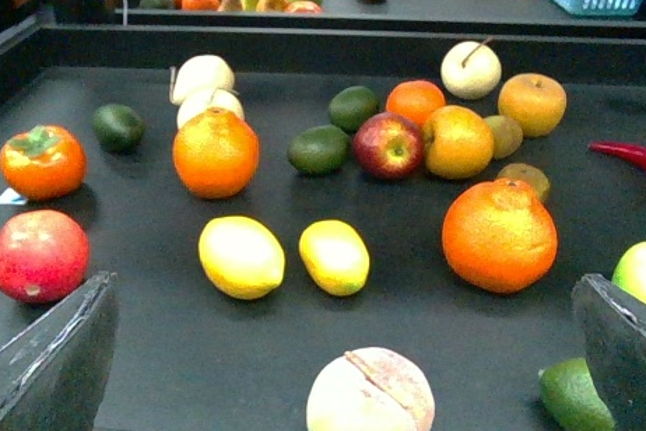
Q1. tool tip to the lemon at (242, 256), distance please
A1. 15.9 in.

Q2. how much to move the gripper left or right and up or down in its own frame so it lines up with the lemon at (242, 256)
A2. 2.2 in left, then 9.7 in down.

